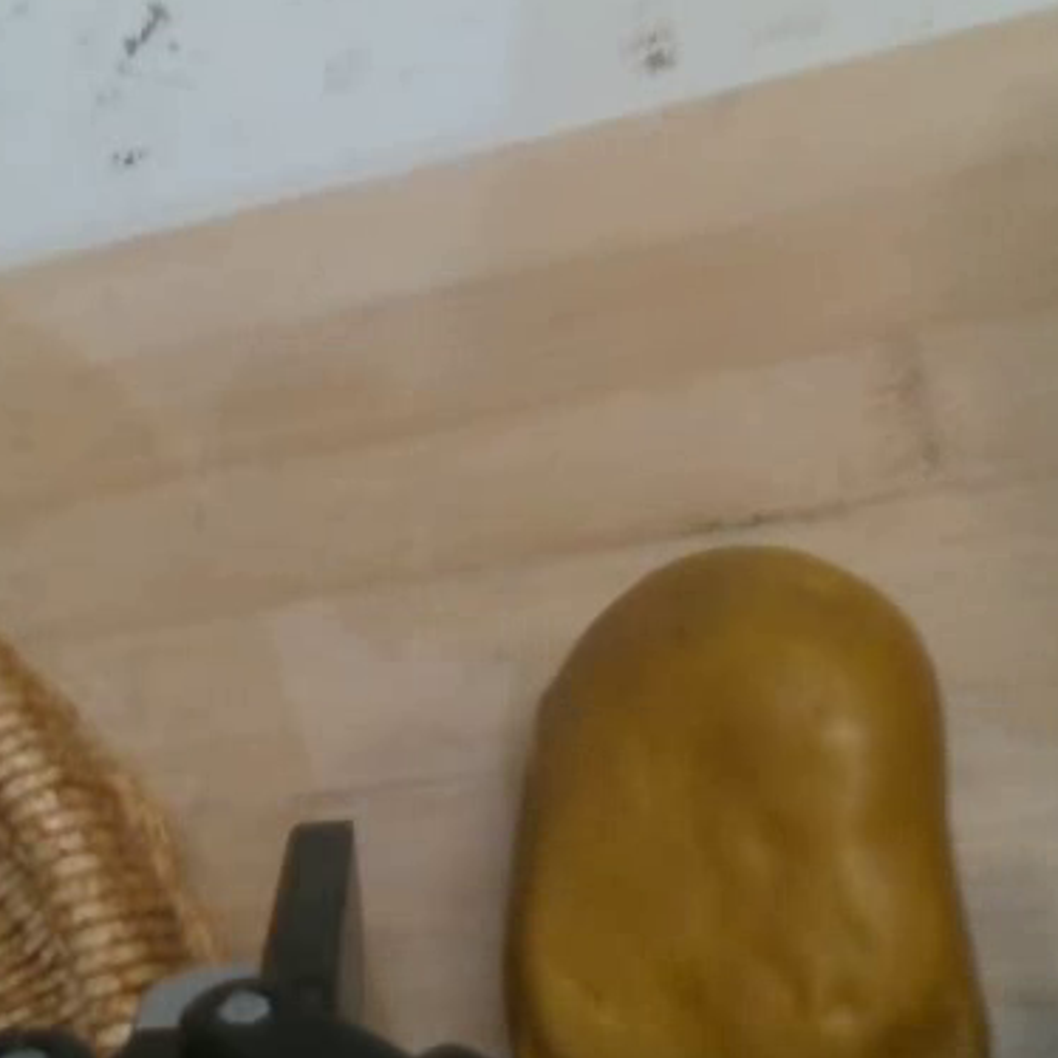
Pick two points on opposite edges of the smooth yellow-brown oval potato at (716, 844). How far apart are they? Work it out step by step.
True size: about 5.4 cm
Endpoints: (514, 864), (945, 822)
Size in pixels = sqrt((945 - 514)^2 + (864 - 822)^2) = 433 px
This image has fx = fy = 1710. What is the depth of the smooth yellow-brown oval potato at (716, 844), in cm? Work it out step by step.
Depth = focal length * true size / size in pixels = 1710 * 5.4 / 433 = 21.3 cm
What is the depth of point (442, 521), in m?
0.28
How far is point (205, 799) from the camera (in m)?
0.28
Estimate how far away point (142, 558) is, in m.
0.30
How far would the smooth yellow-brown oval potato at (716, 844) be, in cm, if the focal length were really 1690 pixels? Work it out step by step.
Depth = focal length * true size / size in pixels = 1690 * 5.4 / 433 = 21.1 cm
